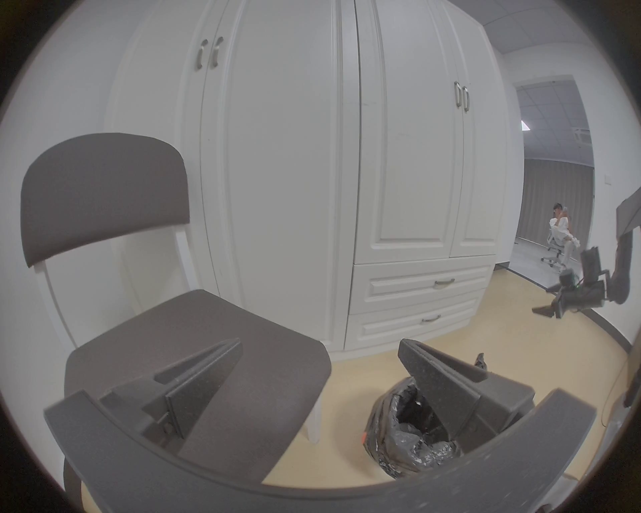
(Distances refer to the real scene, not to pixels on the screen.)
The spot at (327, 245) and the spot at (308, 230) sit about 0.067 m from each other.
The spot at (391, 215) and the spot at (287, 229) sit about 0.294 m from each other.
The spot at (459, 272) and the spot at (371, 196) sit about 0.517 m from each other.
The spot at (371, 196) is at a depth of 0.439 m.
